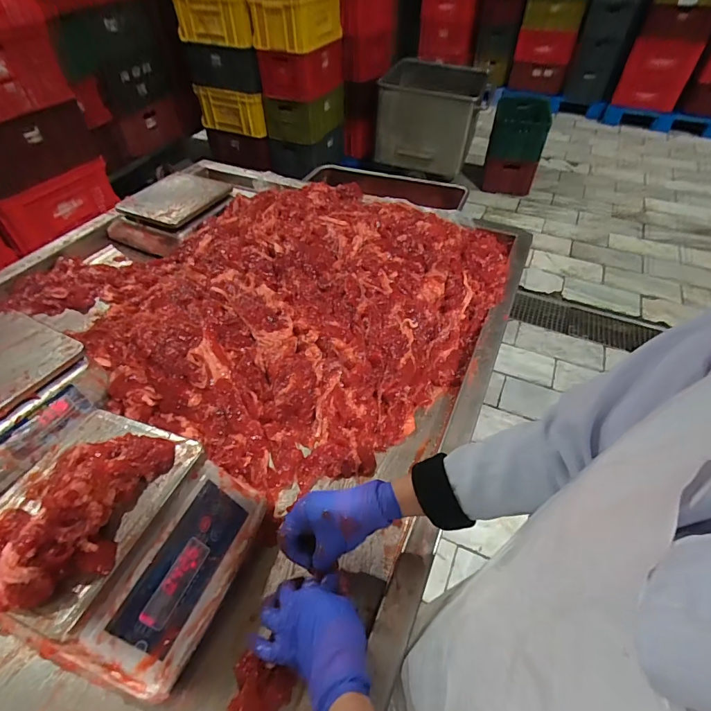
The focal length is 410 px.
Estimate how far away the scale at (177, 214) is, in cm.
104.8
